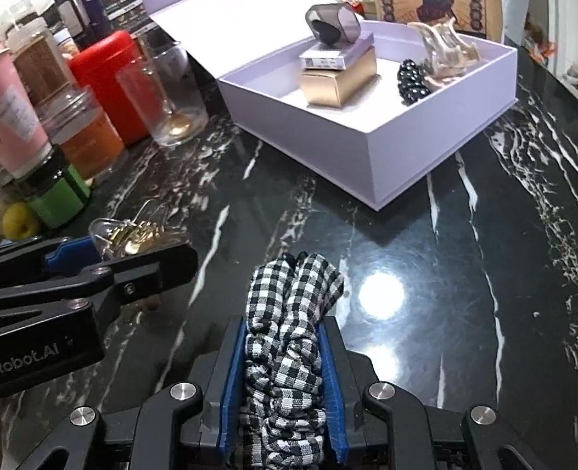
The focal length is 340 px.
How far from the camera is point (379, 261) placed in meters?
0.194

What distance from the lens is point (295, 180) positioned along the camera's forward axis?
26.7cm

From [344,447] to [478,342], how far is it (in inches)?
4.46

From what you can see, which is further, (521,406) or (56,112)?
(56,112)

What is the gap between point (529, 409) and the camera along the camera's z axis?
11.1 cm

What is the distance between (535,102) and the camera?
265 mm

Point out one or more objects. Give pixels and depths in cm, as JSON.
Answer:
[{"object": "open lilac box", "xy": [377, 136], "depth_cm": 18.8}, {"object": "clip", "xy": [130, 235], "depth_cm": 14.7}, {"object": "black-and-white gingham scrunchie", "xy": [290, 356], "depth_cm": 10.2}]

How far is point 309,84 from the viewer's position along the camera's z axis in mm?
323

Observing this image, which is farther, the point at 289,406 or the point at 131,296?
the point at 131,296

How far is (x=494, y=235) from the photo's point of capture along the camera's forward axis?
18.1 cm

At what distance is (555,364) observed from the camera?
11.9cm

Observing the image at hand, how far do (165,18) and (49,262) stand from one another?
0.410 meters

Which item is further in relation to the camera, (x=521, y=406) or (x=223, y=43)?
(x=223, y=43)

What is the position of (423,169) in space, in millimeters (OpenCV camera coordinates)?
(97, -47, 227)

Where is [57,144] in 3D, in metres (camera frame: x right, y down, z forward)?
(-0.267, -0.106, 0.315)

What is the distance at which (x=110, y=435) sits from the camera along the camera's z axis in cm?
6.2

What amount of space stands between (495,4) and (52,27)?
0.624 meters

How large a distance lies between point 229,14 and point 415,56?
0.249 metres
